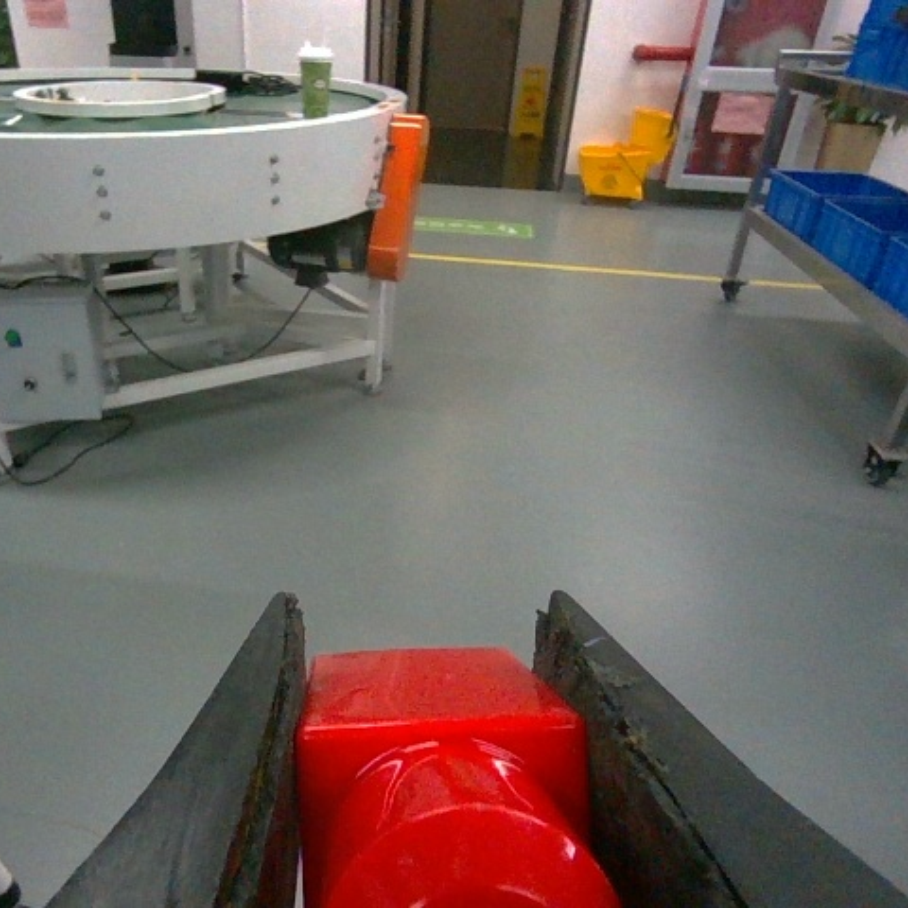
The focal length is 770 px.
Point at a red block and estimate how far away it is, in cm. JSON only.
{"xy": [439, 755], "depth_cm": 7.6}
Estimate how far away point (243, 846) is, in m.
0.07
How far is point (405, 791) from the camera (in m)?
0.07
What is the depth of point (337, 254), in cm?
208.4
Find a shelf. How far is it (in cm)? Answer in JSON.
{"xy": [867, 301], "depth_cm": 213.5}
